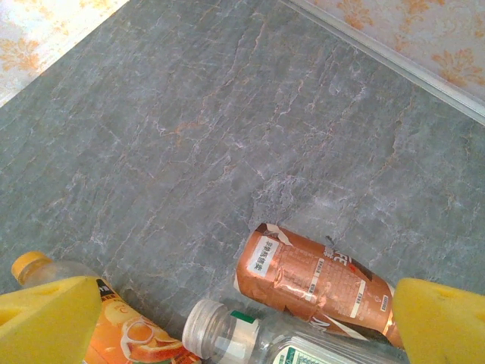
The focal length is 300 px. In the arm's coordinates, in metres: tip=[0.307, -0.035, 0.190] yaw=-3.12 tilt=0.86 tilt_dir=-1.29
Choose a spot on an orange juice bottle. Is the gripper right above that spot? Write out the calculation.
Orange juice bottle: pixel (126, 337)
Spot straight below the gripper: (297, 293)
Offset right in the picture ≈ -0.130 m
Offset up in the picture ≈ -0.031 m
Picture right, in the arm's axes = (cos(yaw), sin(yaw)) = (cos(-3.12), sin(-3.12)) = (-1.000, -0.022)
Picture up, in the arm's axes = (-sin(yaw), cos(yaw)) = (0.022, -1.000)
Move = offset right · picture right + offset up · picture up = -0.130 · (-1.000, -0.022) + (-0.031) · (0.022, -1.000) = (0.129, 0.034) m
Goal = tip + move = (0.307, -0.035) + (0.129, 0.034) = (0.436, -0.001) m
Distance to move = √(0.129² + 0.034²) = 0.133 m
Lined up (within 0.02 m)? 0.133 ≥ 0.02, so no
